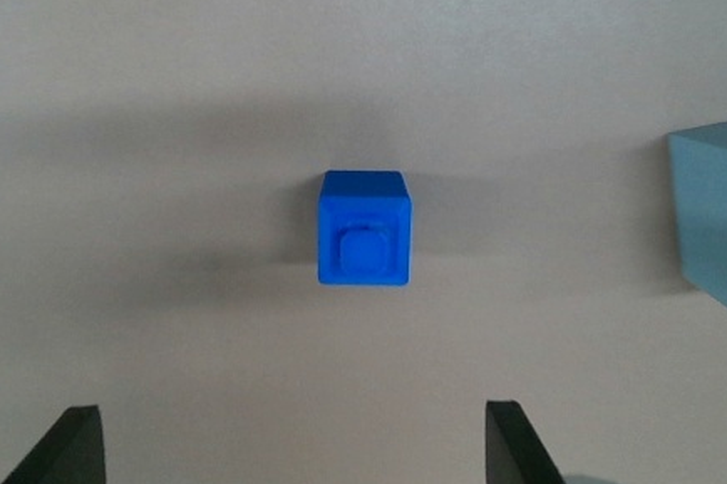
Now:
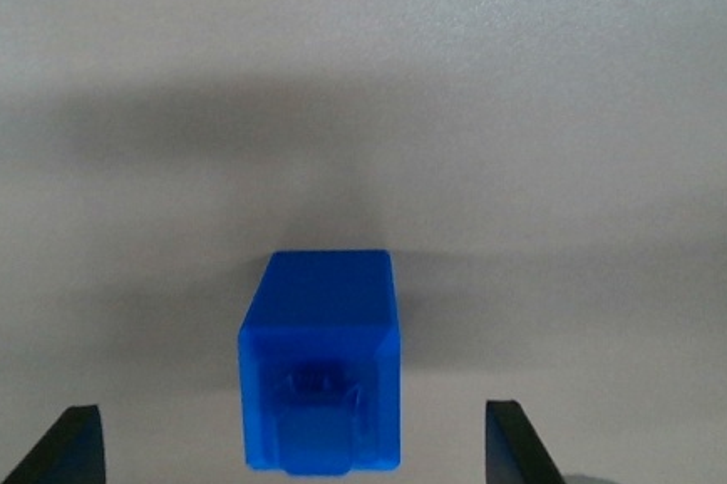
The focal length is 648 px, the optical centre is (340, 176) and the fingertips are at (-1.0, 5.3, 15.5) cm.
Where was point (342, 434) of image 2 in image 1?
[379, 252]
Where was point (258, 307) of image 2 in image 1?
[326, 191]
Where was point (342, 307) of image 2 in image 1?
[377, 191]
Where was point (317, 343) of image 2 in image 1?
[364, 205]
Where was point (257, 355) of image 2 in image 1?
[329, 212]
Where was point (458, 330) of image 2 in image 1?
[444, 226]
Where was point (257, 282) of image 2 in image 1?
[319, 186]
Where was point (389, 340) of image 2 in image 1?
[405, 204]
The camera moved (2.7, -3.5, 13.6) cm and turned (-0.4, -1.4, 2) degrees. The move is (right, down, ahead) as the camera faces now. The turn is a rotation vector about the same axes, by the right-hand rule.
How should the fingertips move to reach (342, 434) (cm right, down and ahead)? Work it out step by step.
Match in image 1: (379, 252)
Lens distortion: small
Without the rotation = (379, 252) rotated by (0.4, 1.4, -2) degrees = (397, 246)
Disparity in y = 246 - 434 = -188 px
Pixels from centre = 246 - 176 = 70 px
Depth = (focal length * move down - pixels from centre * move ahead) / disparity = (648 * (-3.5) - 70 * 13.6) / (-188) = (-2268 - 952) / (-188) = -3220 / (-188) = 17.1 cm
Right of the camera = (x - centre x) * depth / focal length = (342 - 340) * 17.1 / 648 = 0.1 cm
Down from the camera = (y - centre y) * depth / focal length = (434 - 176) * 17.1 / 648 = 6.8 cm
From the fingertips = (right, down, depth) - fingertips = (0.1, 6.8, 17.1) - (-1.0, 5.3, 15.5) = (1.1, 1.5, 1.6) cm
Between the fingers? maybe
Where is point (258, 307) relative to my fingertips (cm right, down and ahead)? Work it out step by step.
Match in image 1: (326, 191)
Lens distortion: small
Without the rotation = (326, 191) rotated by (0.4, 1.4, -2) degrees = (342, 187)
Disparity in y = 187 - 307 = -120 px
Pixels from centre = 187 - 176 = 11 px
Depth = (focal length * move down - pixels from centre * move ahead) / disparity = (648 * (-3.5) - 11 * 13.6) / (-120) = (-2268 - 149.6) / (-120) = -2417.6 / (-120) = 20.1 cm
Right of the camera = (x - centre x) * depth / focal length = (258 - 340) * 20.1 / 648 = -2.5 cm
Down from the camera = (y - centre y) * depth / focal length = (307 - 176) * 20.1 / 648 = 4.1 cm
From the fingertips = (right, down, depth) - fingertips = (-2.5, 4.1, 20.1) - (-1.0, 5.3, 15.5) = (-1.5, -1.2, 4.6) cm
Between the fingers? no
